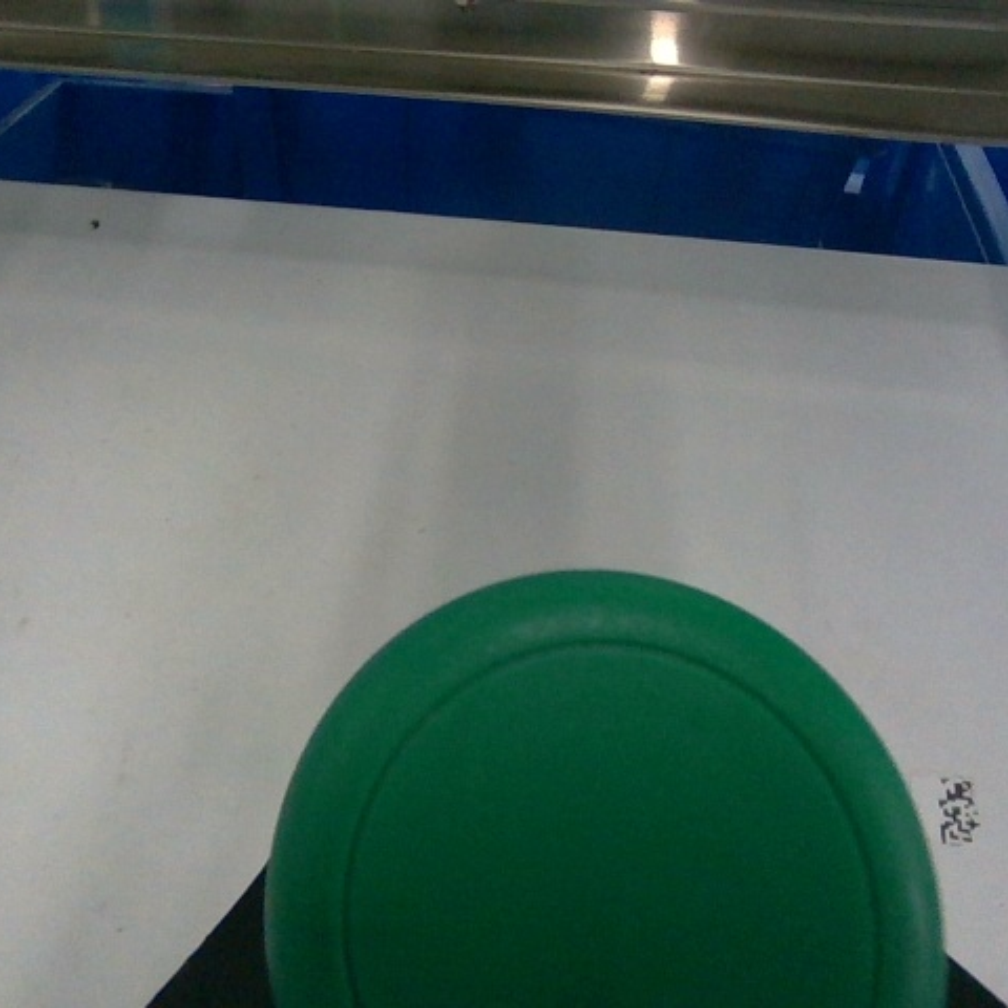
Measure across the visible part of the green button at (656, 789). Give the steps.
True size ≈ 5.2 cm
Edges: (288, 789), (908, 789)
Size in pixels = 908 - 288 = 620 px
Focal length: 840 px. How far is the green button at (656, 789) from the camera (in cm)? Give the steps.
Depth = focal length × true size / size in pixels = 840 × 5.2 / 620 = 7.0 cm
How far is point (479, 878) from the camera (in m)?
0.065
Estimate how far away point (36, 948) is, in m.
0.219
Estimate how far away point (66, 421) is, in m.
0.317
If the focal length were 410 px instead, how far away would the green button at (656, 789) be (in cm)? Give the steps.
Depth = focal length × true size / size in pixels = 410 × 5.2 / 620 = 3.4 cm
